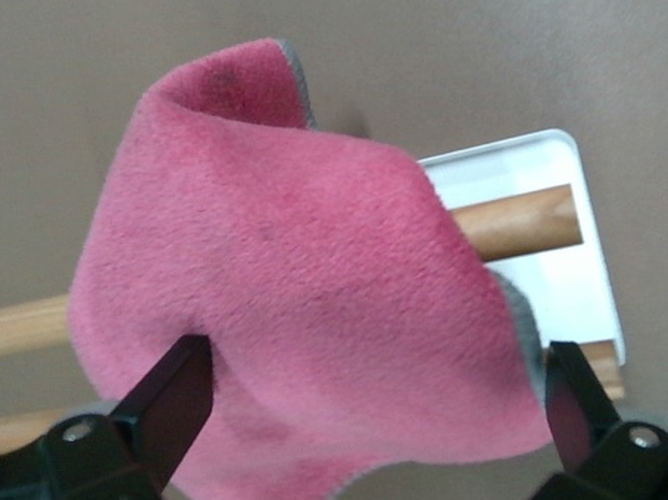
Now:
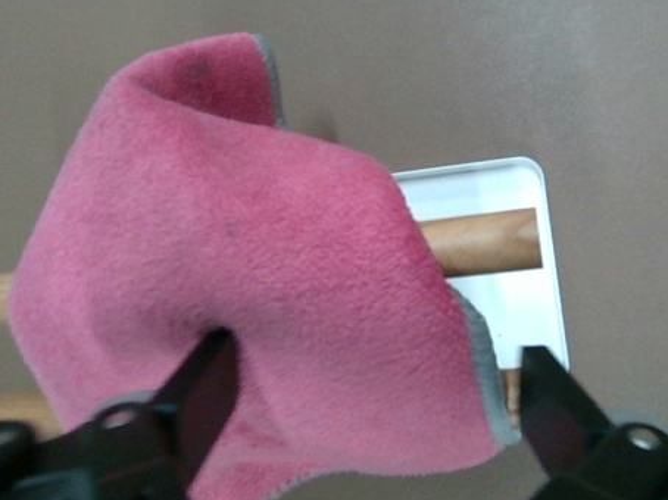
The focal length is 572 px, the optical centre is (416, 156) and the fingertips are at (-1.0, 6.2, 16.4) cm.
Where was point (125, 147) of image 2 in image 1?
[160, 161]
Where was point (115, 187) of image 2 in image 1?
[154, 200]
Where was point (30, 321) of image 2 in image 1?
[86, 335]
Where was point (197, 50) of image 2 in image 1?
[223, 60]
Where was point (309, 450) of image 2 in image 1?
[365, 444]
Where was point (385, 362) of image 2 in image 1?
[430, 352]
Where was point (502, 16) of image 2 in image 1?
out of view
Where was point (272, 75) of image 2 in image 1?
[299, 78]
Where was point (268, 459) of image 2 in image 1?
[327, 455]
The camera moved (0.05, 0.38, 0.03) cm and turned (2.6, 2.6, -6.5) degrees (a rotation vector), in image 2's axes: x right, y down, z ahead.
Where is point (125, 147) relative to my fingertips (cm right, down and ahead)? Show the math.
Match in image 1: (160, 161)
Lens distortion: small
Corrected for the turn = (160, 161) rotated by (-2.6, -2.6, 6.5) degrees = (128, 156)
Parallax in y = 156 - 147 = 9 px, too small to triangulate
Estimated depth ~ 14.9 cm
Right of the camera = (x - centre x) * depth / focal length = (125 - 416) * 14.9 / 572 = -7.6 cm
Down from the camera = (y - centre y) * depth / focal length = (147 - 156) * 14.9 / 572 = -0.2 cm
From the fingertips = (right, down, depth) - fingertips = (-7.6, -0.2, 14.9) - (-1.0, 6.2, 16.4) = (-6.6, -6.4, -1.5) cm
Between the fingers? no
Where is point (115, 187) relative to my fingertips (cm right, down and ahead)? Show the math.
Match in image 1: (154, 200)
Lens distortion: small
Corrected for the turn = (154, 200) rotated by (-2.6, -2.6, 6.5) degrees = (116, 195)
Parallax in y = 195 - 187 = 8 px, too small to triangulate
Estimated depth ~ 14.5 cm
Right of the camera = (x - centre x) * depth / focal length = (115 - 416) * 14.5 / 572 = -7.6 cm
Down from the camera = (y - centre y) * depth / focal length = (187 - 156) * 14.5 / 572 = 0.8 cm
From the fingertips = (right, down, depth) - fingertips = (-7.6, 0.8, 14.5) - (-1.0, 6.2, 16.4) = (-6.6, -5.4, -1.9) cm
Between the fingers? no
